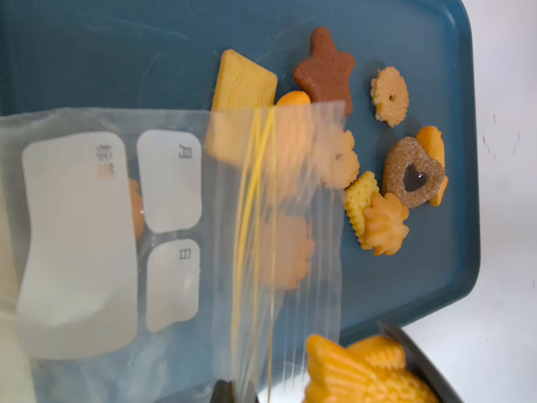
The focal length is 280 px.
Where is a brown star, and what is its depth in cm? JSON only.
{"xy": [321, 74], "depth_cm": 16.8}
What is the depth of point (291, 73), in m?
0.179
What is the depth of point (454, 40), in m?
0.274
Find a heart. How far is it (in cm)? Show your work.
Location: (414, 172)
Edge pixels: (387, 154), (430, 197)
Apparent size = sqrt((430 - 387)**2 + (197 - 154)**2) = 61 px
True size ~ 4.6 cm
Depth = focal length * true size / apparent size = 280 * 4.6 / 61 = 21.1 cm
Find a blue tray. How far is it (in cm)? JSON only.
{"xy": [83, 44], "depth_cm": 12.6}
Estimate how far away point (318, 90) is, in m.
0.167
